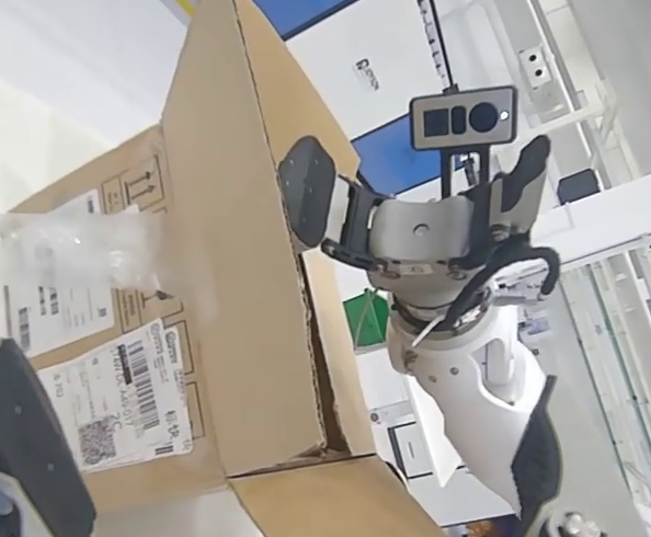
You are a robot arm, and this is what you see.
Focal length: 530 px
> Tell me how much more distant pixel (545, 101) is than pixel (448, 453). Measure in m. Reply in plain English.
From the camera, pixel (545, 101) is more distant than pixel (448, 453) by 3.97m.
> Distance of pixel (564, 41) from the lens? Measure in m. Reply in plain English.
Pixel (564, 41) has a depth from the camera of 6.09m.
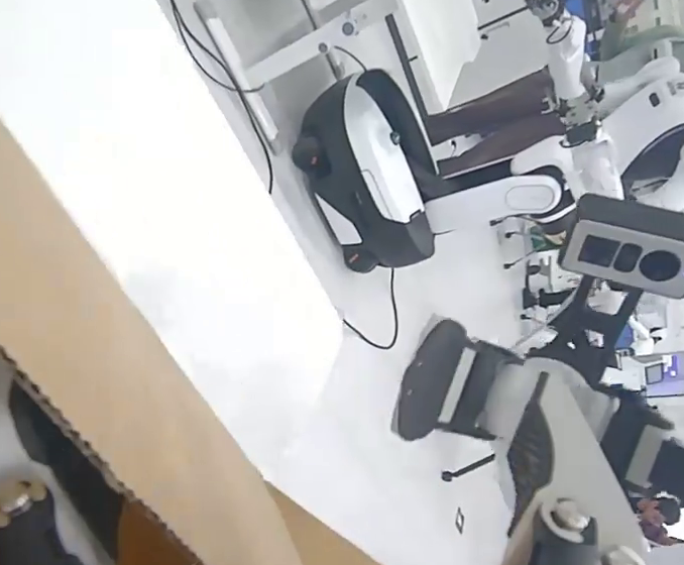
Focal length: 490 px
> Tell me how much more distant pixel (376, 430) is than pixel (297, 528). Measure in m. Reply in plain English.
From the camera, pixel (376, 430) is more distant than pixel (297, 528) by 1.83m.
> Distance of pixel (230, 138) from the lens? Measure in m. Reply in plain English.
Pixel (230, 138) has a depth from the camera of 0.52m.
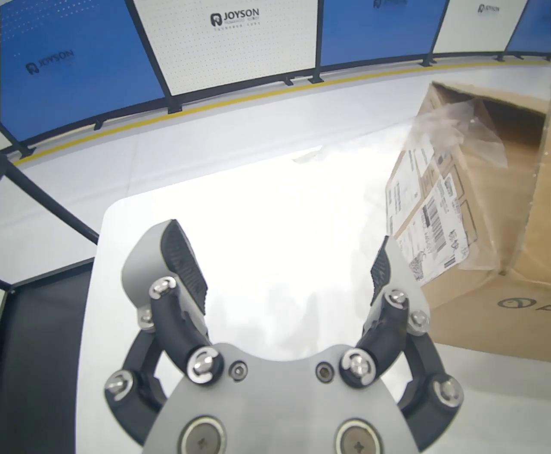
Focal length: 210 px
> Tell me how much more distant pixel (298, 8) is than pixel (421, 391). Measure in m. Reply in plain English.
From the camera, pixel (298, 8) is more distant than pixel (421, 391) by 1.54m.
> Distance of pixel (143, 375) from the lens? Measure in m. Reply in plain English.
Pixel (143, 375) has a depth from the camera of 0.07m.
